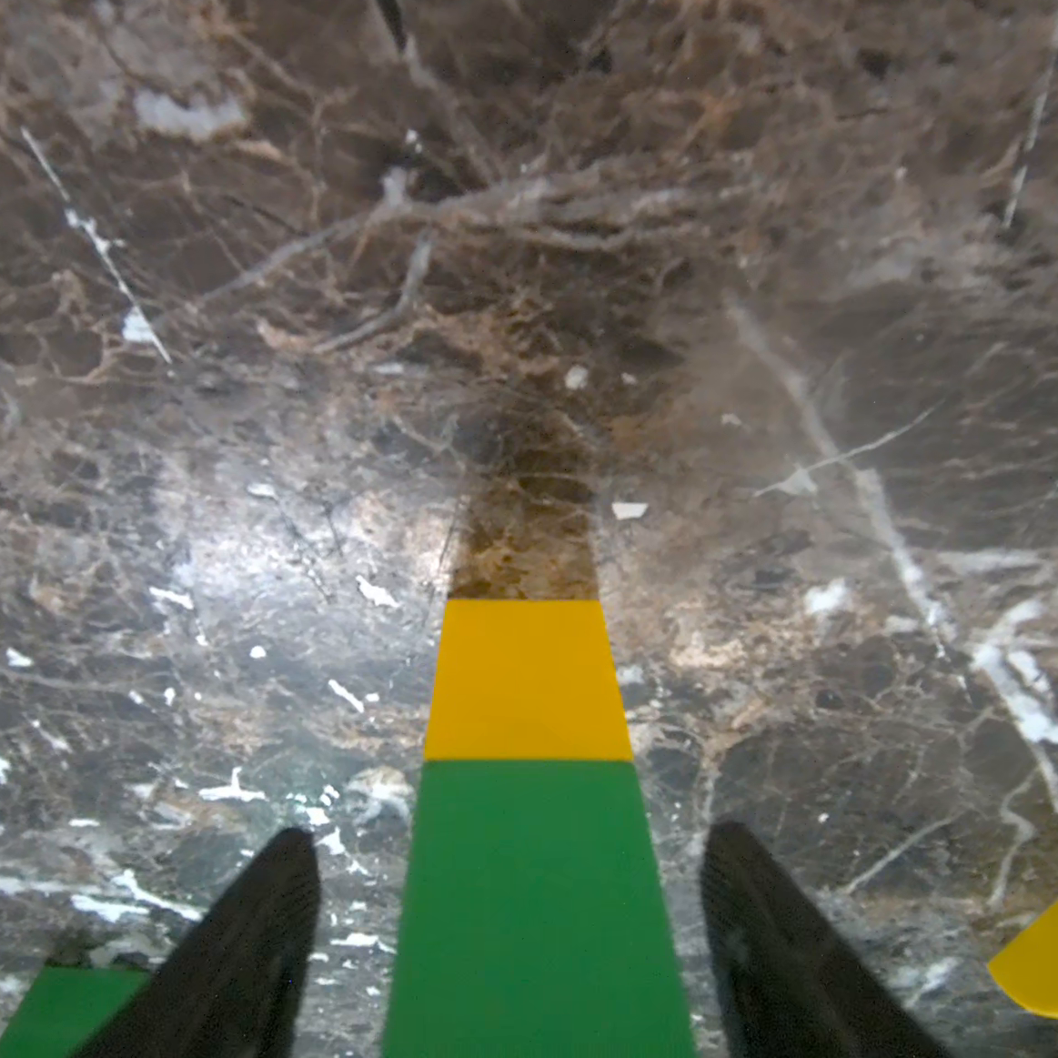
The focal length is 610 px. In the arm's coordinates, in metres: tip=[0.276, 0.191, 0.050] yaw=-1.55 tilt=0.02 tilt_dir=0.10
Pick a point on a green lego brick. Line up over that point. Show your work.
Green lego brick: at (535, 969)
Where the gripper would land: (516, 670)
Gap right in the image ≈ 0.002 m
Gap up in the image ≈ 0.016 m (as if seen from straight overhead; perspective puts the point's pixel below the landing spot)
Image right, in the arm's axes = (cos(yaw), sin(yaw)) = (cos(-1.55), sin(-1.55)) = (0.021, -1.000)
Image up, in the arm's axes = (-sin(yaw), cos(yaw)) = (1.000, 0.021)
Move = gap right × image right + gap up × image up = 0.002 × (0.021, -1.000) + 0.016 × (1.000, 0.021) = (0.016, -0.002) m
Goal = tip + move = (0.276, 0.191) + (0.016, -0.002) = (0.292, 0.189) m
Distance to move = √(0.016² + (-0.002)²) = 0.016 m
Lined up before the move (within 0.02 m)? 0.016 < 0.02, so yes
